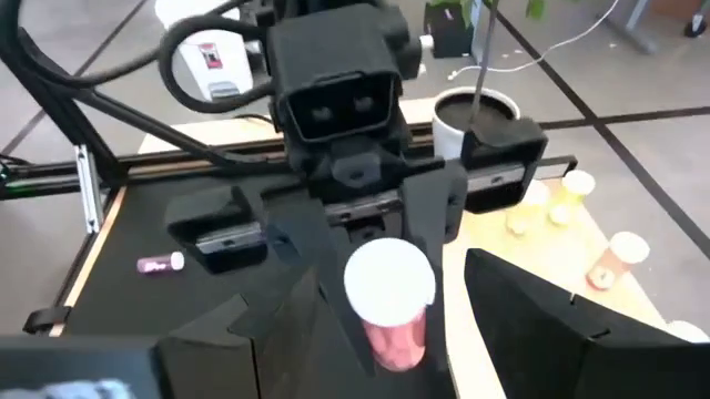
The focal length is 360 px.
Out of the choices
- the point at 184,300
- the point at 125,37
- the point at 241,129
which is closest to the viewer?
the point at 184,300

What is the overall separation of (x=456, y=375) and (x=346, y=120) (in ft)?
0.80

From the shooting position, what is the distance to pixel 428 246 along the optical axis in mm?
157

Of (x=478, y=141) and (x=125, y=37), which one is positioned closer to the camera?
(x=478, y=141)

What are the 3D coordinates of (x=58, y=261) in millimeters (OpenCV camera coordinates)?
(-1359, 269, 1619)

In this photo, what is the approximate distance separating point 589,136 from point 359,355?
2.27 meters

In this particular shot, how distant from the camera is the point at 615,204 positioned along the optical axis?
5.404 feet

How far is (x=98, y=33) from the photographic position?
3164 mm

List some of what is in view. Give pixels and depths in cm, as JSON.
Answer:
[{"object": "wooden shelf", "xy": [530, 257], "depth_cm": 36.9}]

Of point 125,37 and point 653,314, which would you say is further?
point 125,37

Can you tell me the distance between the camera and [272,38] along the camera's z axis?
0.468 feet

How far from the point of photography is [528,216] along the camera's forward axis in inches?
15.81

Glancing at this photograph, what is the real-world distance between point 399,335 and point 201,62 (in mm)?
2557

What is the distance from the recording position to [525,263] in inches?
14.34

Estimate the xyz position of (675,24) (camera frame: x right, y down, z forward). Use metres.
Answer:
(2.435, -1.355, 2.727)

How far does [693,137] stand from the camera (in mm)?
1907

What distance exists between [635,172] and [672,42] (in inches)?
60.99

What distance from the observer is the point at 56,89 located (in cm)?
53.7
